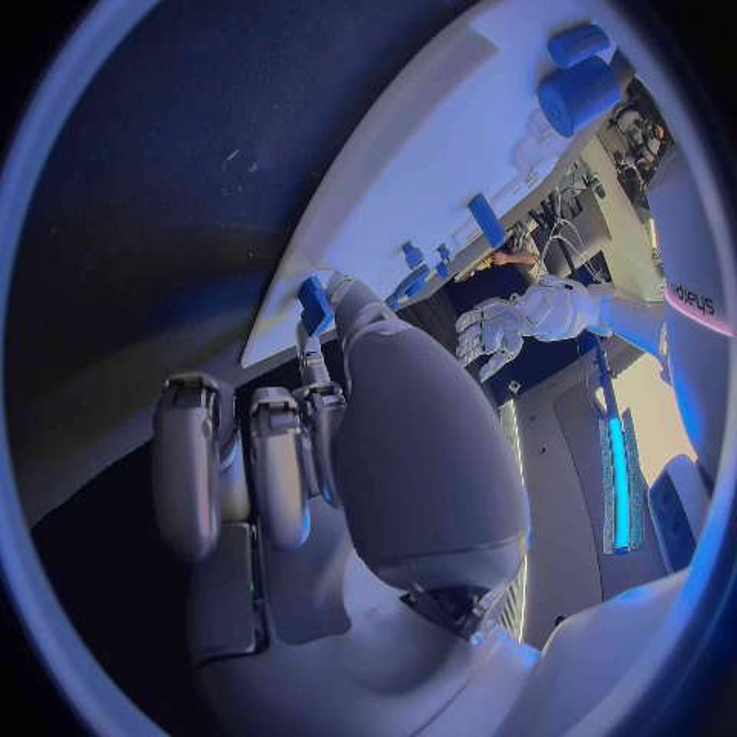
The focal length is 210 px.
point <307, 145> distance to camera - 0.064 m.
closer: point <433, 206> or point <533, 384> - Point <433, 206>.
point <246, 352> camera distance - 0.175 m.
lens-to-point <470, 201> distance - 0.148 m.
farther of point <489, 221> and point <407, 177> - Point <489, 221>.
